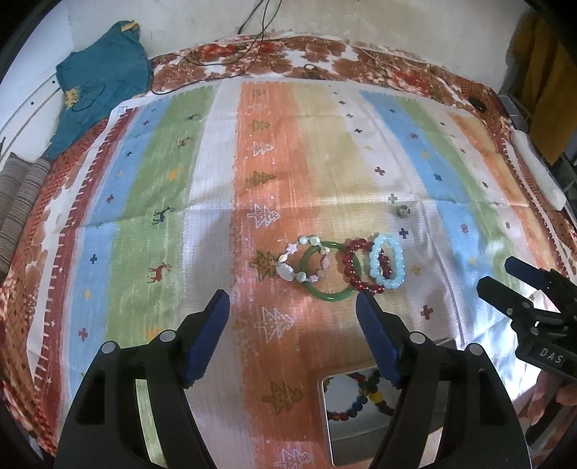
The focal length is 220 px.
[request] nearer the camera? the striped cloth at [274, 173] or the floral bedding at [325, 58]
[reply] the striped cloth
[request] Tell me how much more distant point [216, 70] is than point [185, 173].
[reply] 0.191 m
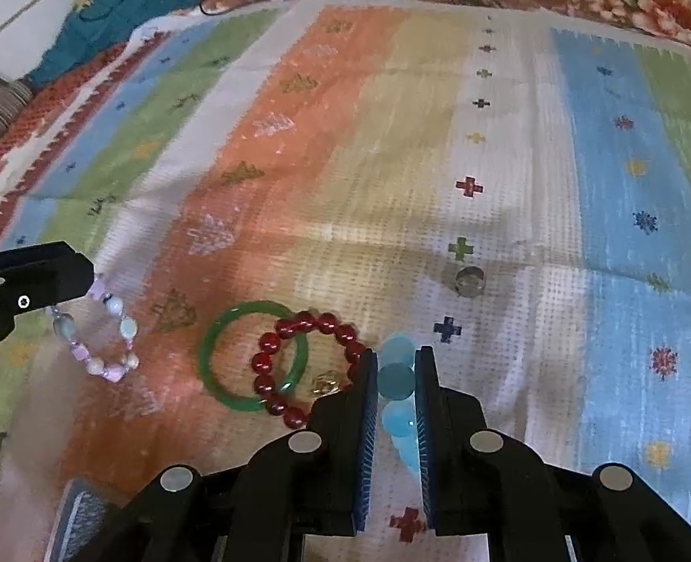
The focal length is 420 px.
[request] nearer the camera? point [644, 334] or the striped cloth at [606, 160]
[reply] point [644, 334]
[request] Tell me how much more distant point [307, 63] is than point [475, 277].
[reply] 0.176 m
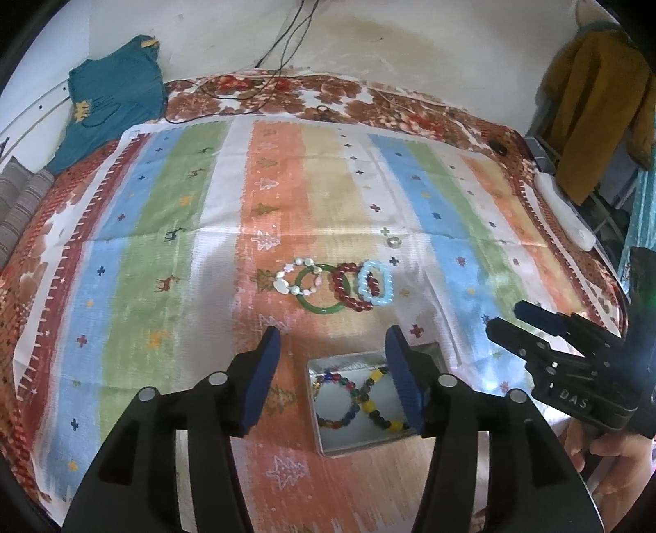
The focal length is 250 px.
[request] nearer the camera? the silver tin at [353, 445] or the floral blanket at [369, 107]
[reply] the silver tin
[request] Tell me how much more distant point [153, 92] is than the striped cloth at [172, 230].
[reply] 0.172 m
